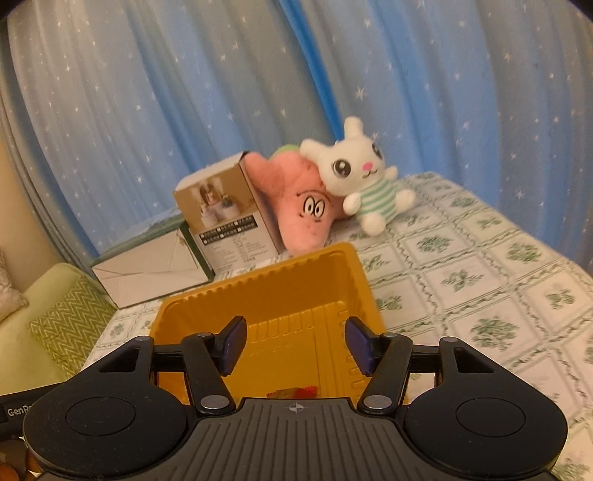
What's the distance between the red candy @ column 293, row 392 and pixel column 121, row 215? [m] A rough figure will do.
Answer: 1.04
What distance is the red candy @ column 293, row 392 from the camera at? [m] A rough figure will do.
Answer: 0.24
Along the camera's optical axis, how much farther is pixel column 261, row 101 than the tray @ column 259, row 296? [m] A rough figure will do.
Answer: 0.26
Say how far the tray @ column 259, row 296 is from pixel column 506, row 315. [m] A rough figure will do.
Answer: 0.29
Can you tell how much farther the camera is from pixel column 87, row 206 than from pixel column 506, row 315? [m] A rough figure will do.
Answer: 0.75
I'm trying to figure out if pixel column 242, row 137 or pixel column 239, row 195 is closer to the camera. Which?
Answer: pixel column 239, row 195
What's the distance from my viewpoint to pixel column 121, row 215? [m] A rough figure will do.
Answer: 0.95
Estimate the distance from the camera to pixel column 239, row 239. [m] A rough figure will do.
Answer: 0.49
